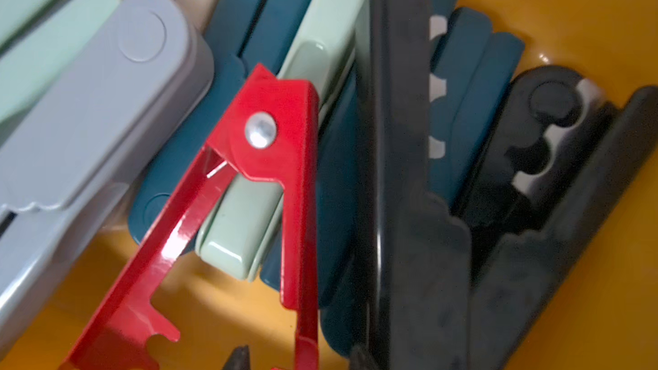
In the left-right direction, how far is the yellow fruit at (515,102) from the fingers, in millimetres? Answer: I'd need a view that shows the yellow fruit, and this one doesn't.
